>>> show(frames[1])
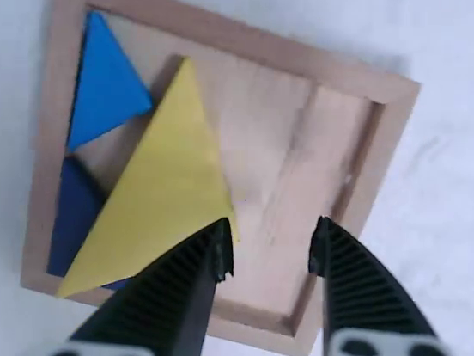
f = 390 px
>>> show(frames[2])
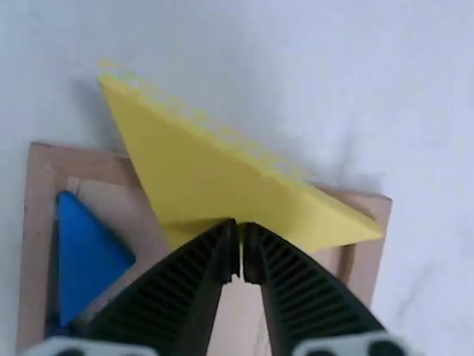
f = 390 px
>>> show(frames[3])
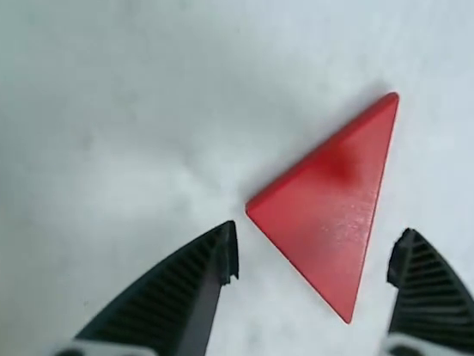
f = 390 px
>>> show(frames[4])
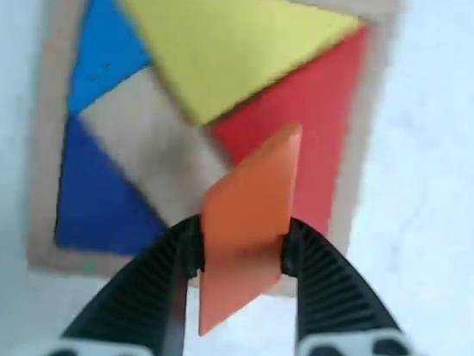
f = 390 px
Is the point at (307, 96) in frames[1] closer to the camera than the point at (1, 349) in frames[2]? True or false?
true
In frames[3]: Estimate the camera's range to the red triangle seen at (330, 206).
14.9cm
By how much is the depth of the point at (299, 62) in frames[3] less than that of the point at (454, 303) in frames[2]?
2.2cm
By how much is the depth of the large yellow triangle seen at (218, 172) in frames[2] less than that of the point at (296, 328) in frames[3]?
3.3cm
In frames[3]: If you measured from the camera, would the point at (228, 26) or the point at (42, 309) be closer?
the point at (228, 26)
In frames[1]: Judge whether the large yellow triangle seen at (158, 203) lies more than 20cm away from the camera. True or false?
false
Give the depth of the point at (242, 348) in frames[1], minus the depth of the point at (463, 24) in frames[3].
5.1cm
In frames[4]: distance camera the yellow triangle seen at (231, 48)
14.0cm
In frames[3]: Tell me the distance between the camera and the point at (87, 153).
15.1cm
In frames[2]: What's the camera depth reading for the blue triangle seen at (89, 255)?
15.5cm
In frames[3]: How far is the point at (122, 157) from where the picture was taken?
15.1cm
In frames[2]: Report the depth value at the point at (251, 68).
14.8cm
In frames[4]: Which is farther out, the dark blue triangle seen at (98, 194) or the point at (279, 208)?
the dark blue triangle seen at (98, 194)
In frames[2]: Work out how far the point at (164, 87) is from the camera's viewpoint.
15.1cm
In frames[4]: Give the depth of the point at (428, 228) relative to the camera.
15.4cm
